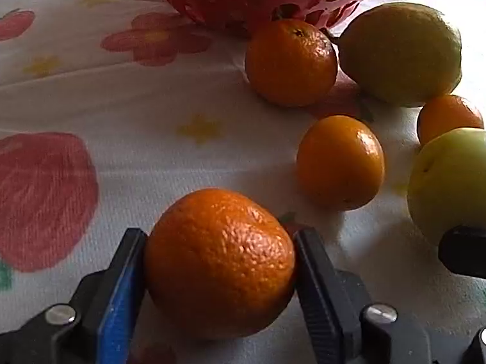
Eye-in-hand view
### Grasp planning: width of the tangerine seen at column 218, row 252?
About 1.6 in across.

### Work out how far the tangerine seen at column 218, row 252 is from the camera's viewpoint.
The depth is 3.7 in.

